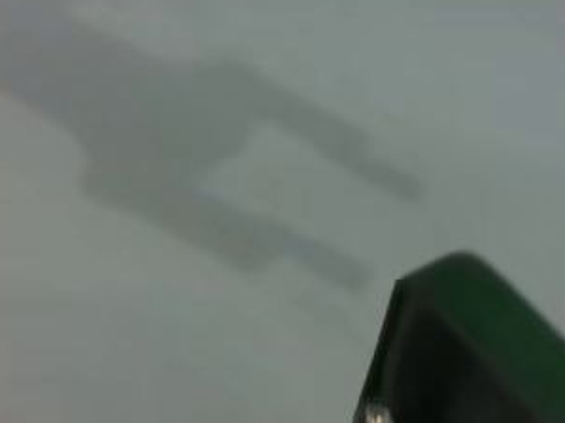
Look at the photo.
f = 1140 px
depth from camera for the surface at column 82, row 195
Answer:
The surface at column 82, row 195 is at a depth of 34.0 cm.
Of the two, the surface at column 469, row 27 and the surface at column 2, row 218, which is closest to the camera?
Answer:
The surface at column 469, row 27 and the surface at column 2, row 218 differ in depth, and the closer of them is the surface at column 2, row 218.
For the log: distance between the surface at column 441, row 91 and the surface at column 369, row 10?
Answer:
The surface at column 441, row 91 and the surface at column 369, row 10 are 5.7 cm apart.
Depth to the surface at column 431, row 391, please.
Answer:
Seen from the camera, the surface at column 431, row 391 lies at a depth of 23.6 cm.
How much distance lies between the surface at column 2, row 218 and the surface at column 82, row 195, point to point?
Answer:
The surface at column 82, row 195 lies at a distance from the surface at column 2, row 218 of about 2.7 cm.
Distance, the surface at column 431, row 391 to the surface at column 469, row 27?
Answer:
The surface at column 431, row 391 and the surface at column 469, row 27 sit about 30.6 cm from each other.
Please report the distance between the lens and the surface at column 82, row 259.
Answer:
The camera is separated from the surface at column 82, row 259 by 31.9 cm.
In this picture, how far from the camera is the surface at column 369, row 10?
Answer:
In camera coordinates, the surface at column 369, row 10 has a depth of 49.3 cm.
